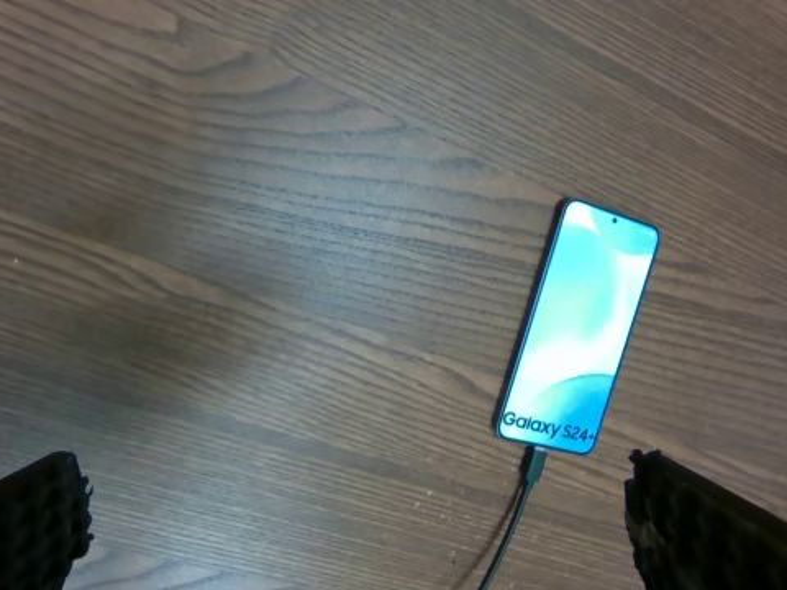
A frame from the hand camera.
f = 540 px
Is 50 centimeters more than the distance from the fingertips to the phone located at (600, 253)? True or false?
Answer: true
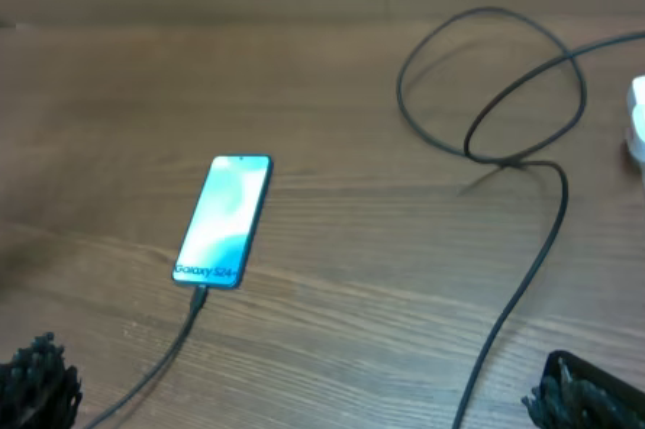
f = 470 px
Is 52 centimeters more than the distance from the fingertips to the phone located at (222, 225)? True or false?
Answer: true
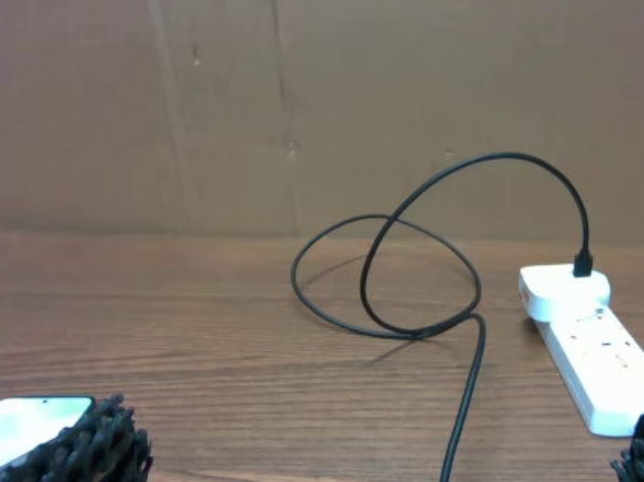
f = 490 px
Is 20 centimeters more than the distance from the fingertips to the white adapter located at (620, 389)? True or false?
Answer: false
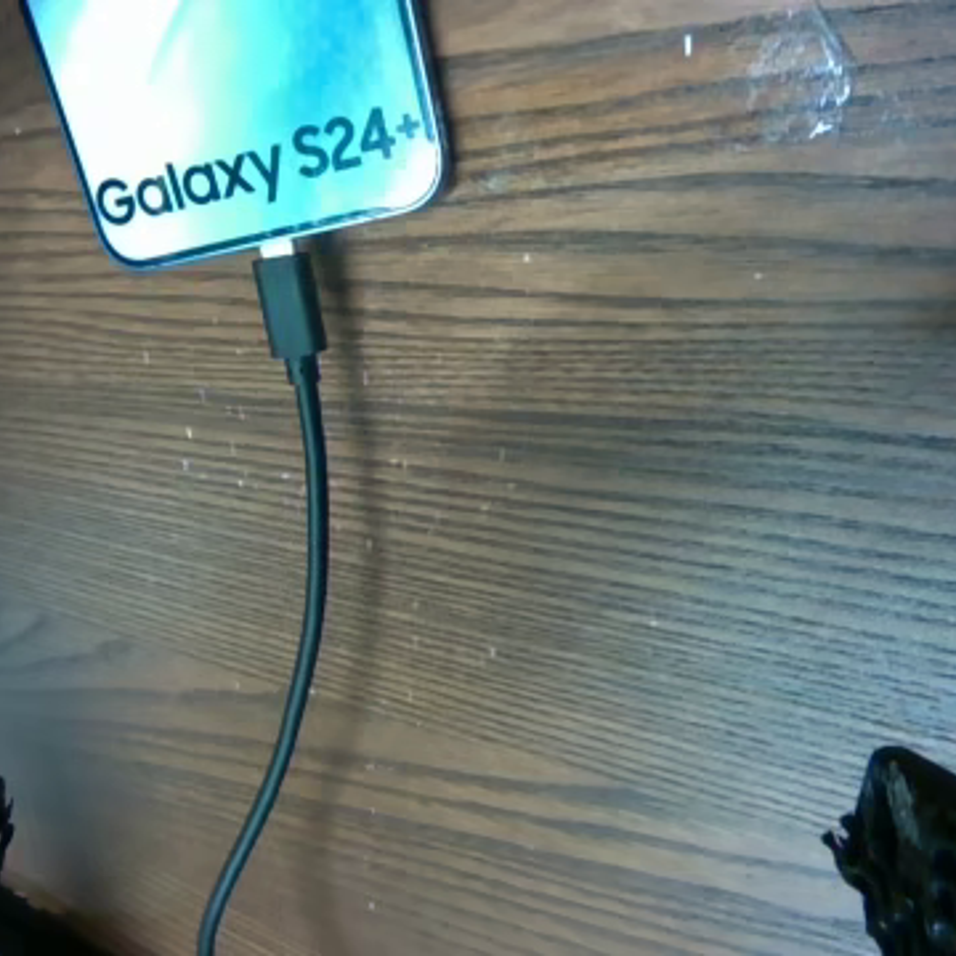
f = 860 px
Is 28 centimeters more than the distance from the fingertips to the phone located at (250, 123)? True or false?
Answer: true
